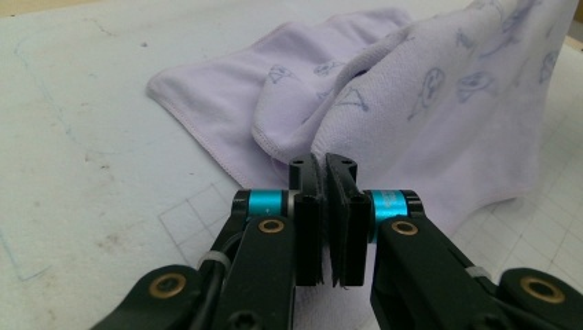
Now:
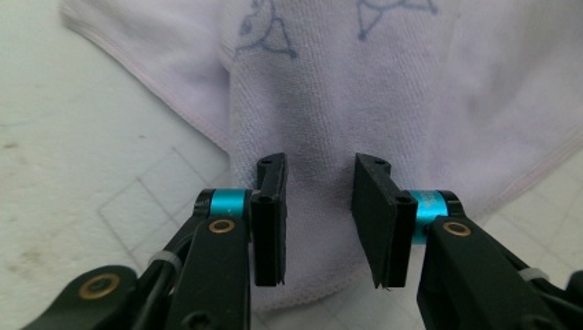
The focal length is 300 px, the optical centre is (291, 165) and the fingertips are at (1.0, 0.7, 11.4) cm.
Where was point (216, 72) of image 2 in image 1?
[246, 140]
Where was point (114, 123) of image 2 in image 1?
[174, 162]
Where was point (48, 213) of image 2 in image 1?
[126, 213]
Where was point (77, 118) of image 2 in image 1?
[150, 156]
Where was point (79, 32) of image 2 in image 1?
[157, 101]
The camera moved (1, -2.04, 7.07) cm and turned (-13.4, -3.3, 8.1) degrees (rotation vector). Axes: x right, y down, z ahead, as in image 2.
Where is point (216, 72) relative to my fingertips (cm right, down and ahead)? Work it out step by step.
In image 1: (246, 140)
Lens distortion: small
Without the rotation = (246, 140) rotated by (13.4, 3.3, -8.1) degrees = (254, 73)
Parallax in x = 254 - 216 = 38 px
Pixels from centre = 254 - 291 = -37 px
Depth = (focal length × move right - pixels from centre × move ahead) / parallax = (300 × 1 - (-37) × 7.07) / 38 = (300 - (-261.59)) / 38 = 561.59 / 38 = 14.8 cm
Right of the camera = (x - centre x) × depth / focal length = (216 - 291) × 14.8 / 300 = -3.7 cm
Down from the camera = (y - centre y) × depth / focal length = (72 - 165) × 14.8 / 300 = -4.6 cm
From the fingertips = (right, down, depth) - fingertips = (-3.7, -4.6, 14.8) - (1.0, 0.7, 11.4) = (-4.7, -5.3, 3.4) cm
Would the fingertips close on that exact spot? no
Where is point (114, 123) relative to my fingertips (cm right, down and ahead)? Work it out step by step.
In image 1: (174, 162)
Lens distortion: small
Without the rotation = (174, 162) rotated by (13.4, 3.3, -8.1) degrees = (187, 107)
Parallax in x = 187 - 114 = 73 px
Pixels from centre = 187 - 291 = -104 px
Depth = (focal length × move right - pixels from centre × move ahead) / parallax = (300 × 1 - (-104) × 7.07) / 73 = (300 - (-735.28)) / 73 = 1035.28 / 73 = 14.2 cm
Right of the camera = (x - centre x) × depth / focal length = (114 - 291) × 14.2 / 300 = -8.4 cm
Down from the camera = (y - centre y) × depth / focal length = (123 - 165) × 14.2 / 300 = -2.0 cm
From the fingertips = (right, down, depth) - fingertips = (-8.4, -2.0, 14.2) - (1.0, 0.7, 11.4) = (-9.4, -2.7, 2.8) cm
Would the fingertips close on that exact spot? no
